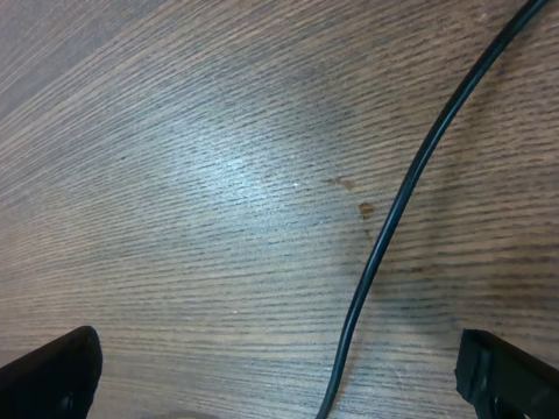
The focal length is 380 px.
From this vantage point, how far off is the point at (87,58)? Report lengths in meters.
0.187
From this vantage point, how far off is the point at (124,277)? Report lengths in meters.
0.199
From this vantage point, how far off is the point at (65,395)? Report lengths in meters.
0.081
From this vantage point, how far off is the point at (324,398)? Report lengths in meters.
0.143
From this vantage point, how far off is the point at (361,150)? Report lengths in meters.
0.122
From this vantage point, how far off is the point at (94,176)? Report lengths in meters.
0.199
